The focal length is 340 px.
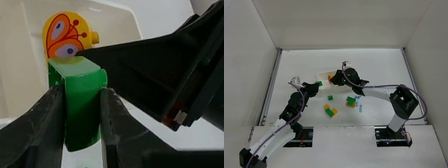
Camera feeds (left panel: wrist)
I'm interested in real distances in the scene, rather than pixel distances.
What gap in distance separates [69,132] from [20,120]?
0.042 m

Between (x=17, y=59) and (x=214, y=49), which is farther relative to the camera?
(x=17, y=59)

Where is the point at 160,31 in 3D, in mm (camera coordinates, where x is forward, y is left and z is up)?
(732, -105, 114)

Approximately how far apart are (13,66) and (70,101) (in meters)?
0.242

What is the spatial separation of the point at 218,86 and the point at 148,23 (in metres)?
0.476

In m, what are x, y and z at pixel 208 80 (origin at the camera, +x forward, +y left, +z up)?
(0.245, -0.069, 0.003)

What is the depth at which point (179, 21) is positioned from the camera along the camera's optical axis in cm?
83.2

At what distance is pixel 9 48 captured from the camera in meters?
0.366

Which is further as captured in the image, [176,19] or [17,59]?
[176,19]

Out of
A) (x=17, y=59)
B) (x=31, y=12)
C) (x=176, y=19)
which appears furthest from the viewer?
(x=176, y=19)

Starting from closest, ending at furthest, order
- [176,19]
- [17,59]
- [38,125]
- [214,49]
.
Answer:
1. [38,125]
2. [214,49]
3. [17,59]
4. [176,19]

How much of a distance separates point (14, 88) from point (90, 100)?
9.44 inches

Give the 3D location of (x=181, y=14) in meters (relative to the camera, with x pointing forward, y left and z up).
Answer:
(0.859, -0.176, 0.179)

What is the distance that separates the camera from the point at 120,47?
0.840ft

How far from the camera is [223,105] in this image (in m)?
0.260

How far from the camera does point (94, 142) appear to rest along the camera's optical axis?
0.149 metres

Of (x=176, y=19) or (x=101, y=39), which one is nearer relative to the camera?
(x=101, y=39)

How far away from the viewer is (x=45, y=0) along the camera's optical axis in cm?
36.9

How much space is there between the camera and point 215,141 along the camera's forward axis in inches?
29.12

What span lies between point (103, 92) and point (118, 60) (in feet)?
0.400

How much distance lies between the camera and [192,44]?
0.248 metres

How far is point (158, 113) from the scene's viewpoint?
248mm
